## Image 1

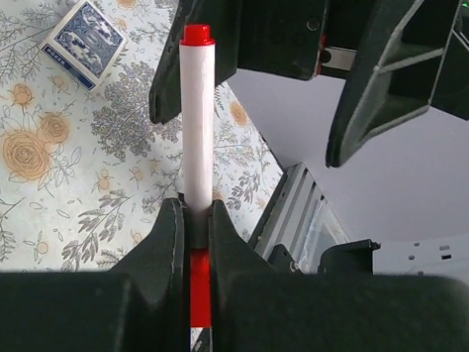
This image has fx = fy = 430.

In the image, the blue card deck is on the left.
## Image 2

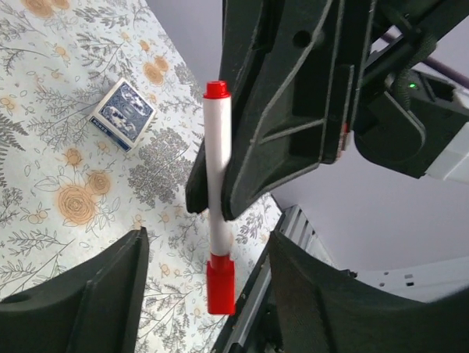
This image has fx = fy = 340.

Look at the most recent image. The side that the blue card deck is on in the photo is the left.
